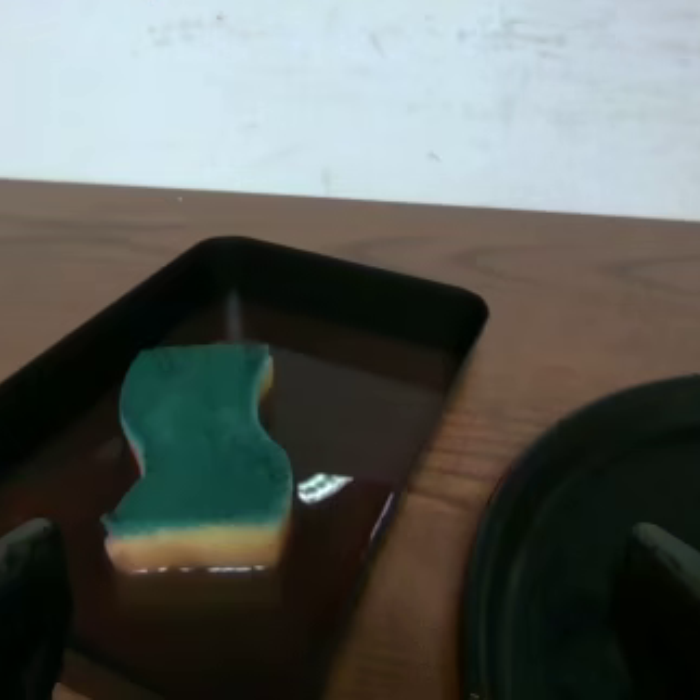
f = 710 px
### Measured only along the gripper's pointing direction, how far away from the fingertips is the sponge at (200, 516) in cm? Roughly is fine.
14 cm

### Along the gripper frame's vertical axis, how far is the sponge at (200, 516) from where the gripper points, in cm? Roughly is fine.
down by 12 cm

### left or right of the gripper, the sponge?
left

